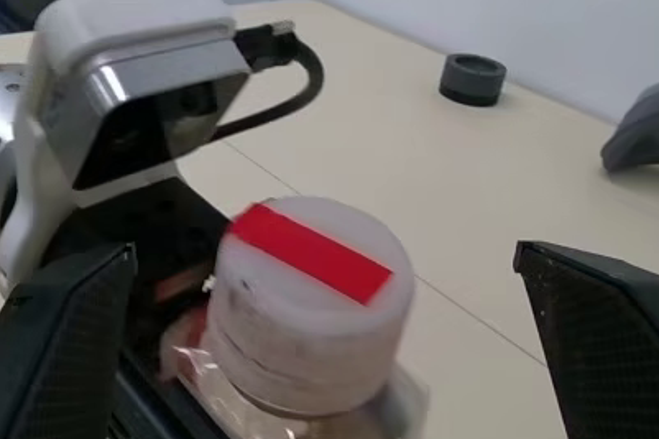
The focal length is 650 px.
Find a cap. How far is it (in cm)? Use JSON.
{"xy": [314, 283], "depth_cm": 12.3}
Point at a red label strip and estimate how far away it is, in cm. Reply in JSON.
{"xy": [304, 249], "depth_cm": 13.0}
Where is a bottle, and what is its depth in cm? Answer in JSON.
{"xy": [290, 355], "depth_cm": 12.0}
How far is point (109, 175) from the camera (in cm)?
17.2
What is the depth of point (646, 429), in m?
0.070
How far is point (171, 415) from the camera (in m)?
0.138
